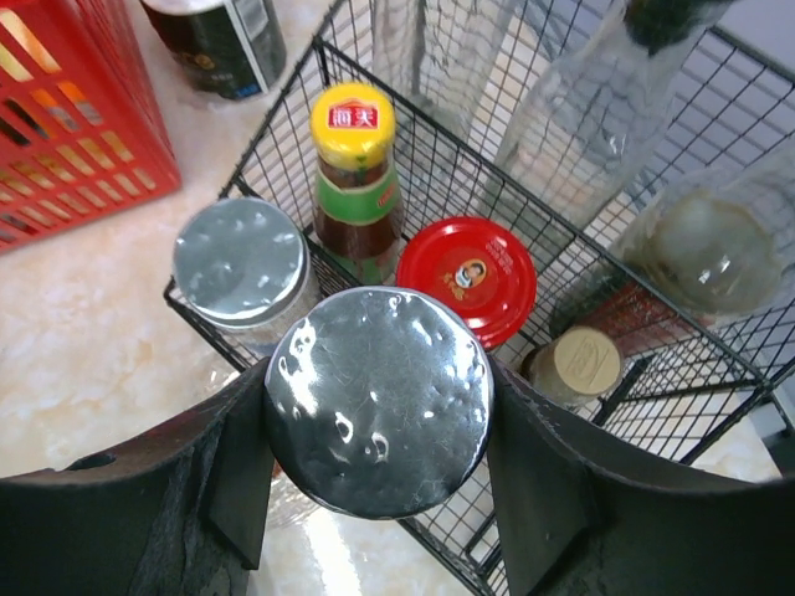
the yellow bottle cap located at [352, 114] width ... 0.032 m
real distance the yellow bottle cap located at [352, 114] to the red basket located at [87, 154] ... 0.243 m
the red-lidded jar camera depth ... 0.228 m
